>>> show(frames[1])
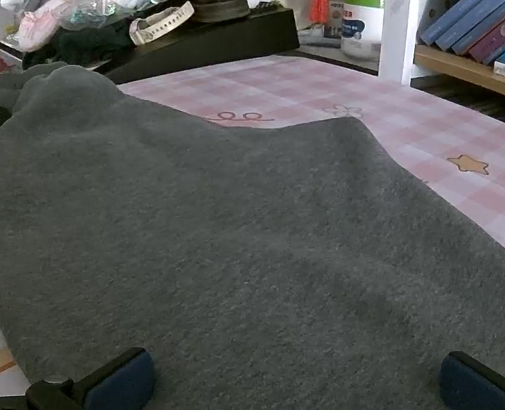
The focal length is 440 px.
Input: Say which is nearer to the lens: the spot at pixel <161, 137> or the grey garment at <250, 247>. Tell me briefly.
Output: It's the grey garment at <250, 247>.
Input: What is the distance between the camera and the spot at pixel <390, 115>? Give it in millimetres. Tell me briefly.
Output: Somewhere near 414 mm.
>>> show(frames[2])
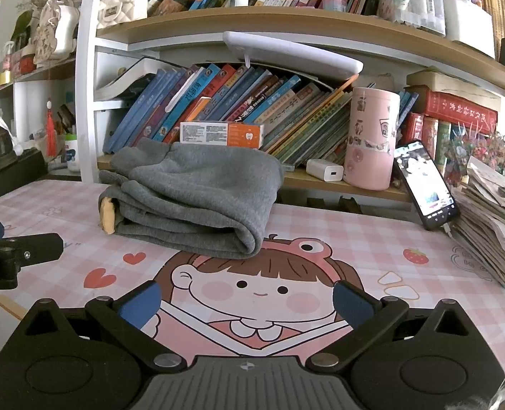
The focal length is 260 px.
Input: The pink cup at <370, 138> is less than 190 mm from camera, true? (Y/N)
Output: N
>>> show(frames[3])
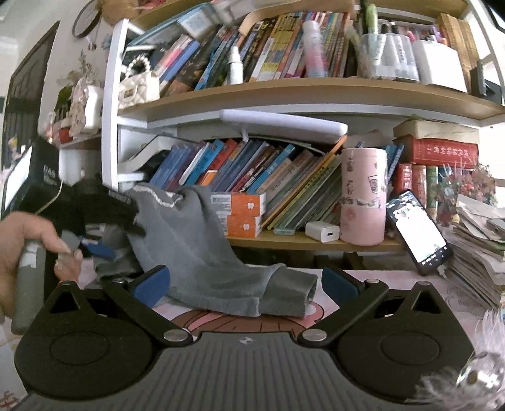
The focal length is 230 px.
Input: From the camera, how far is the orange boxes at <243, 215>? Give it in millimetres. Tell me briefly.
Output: It's 439 mm away.
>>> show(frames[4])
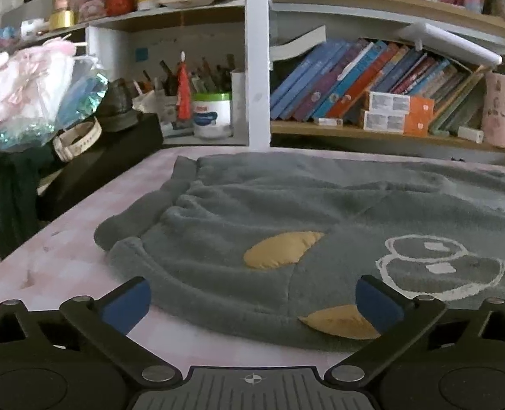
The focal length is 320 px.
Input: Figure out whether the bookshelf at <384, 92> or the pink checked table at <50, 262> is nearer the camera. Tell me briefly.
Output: Looks like the pink checked table.
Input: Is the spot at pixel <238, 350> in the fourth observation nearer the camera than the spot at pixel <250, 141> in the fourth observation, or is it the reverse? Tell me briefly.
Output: The nearer one is the spot at pixel <238, 350> in the fourth observation.
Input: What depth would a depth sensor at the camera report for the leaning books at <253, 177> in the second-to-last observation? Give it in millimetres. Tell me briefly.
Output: I'd say 476 mm.
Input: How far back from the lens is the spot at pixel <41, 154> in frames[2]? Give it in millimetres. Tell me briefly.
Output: Roughly 545 mm from the viewpoint.
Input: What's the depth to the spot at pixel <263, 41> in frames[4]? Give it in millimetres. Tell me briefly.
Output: Estimated at 541 mm.
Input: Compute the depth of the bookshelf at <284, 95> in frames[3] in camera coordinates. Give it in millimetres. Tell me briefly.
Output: 418 mm from the camera.
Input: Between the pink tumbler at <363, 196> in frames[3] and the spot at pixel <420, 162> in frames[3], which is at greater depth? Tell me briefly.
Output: The spot at pixel <420, 162> in frames[3] is more distant.
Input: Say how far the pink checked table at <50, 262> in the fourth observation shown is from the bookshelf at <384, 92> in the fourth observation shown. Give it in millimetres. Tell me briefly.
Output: About 616 mm apart.
